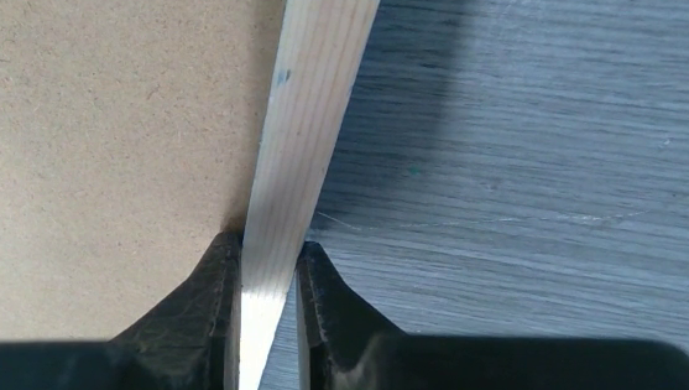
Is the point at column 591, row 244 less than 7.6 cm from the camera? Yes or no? No.
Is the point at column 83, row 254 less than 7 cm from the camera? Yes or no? No.
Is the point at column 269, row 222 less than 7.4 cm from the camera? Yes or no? No.
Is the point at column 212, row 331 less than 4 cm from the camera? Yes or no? No.
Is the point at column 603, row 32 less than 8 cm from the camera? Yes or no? No.
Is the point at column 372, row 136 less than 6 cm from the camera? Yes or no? No.
